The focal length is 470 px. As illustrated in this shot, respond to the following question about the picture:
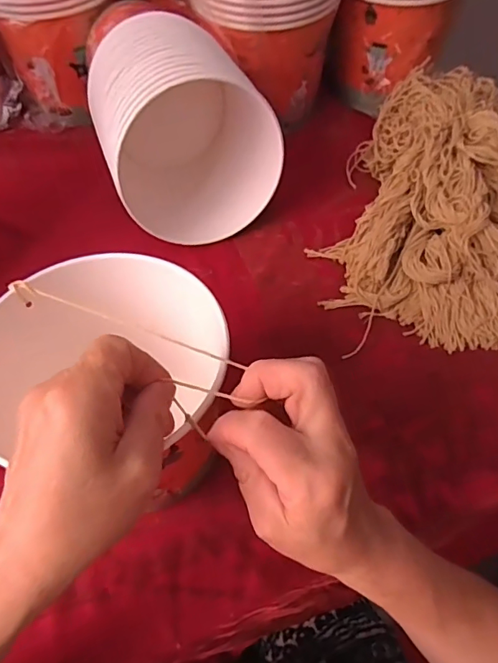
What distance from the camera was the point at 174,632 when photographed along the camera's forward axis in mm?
310

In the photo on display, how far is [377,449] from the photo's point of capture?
1.282ft

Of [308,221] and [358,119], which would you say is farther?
[358,119]

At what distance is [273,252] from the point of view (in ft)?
1.749

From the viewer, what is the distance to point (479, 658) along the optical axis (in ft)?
0.895

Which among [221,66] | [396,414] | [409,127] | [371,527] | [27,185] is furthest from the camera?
[27,185]

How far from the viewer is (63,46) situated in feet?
2.006

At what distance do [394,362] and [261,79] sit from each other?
1.195 ft

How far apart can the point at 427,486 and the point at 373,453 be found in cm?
4.9

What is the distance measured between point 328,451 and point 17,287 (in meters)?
0.235

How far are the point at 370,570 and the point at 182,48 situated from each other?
447 millimetres

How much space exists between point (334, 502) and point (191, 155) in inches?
18.83

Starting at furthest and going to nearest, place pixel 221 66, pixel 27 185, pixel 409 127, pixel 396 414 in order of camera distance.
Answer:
pixel 27 185, pixel 409 127, pixel 221 66, pixel 396 414

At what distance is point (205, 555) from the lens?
0.340 metres

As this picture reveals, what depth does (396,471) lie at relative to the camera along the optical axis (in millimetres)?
378

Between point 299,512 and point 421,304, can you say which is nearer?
point 299,512

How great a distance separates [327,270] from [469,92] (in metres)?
0.277

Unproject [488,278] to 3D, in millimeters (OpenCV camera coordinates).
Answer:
(232, -47, 463)

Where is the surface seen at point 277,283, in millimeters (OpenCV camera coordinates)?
(30, -46, 503)

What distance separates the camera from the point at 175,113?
575 mm

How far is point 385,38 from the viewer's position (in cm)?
61.6

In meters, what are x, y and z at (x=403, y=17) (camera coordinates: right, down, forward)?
(0.180, -0.357, 0.595)

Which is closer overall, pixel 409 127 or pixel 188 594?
pixel 188 594
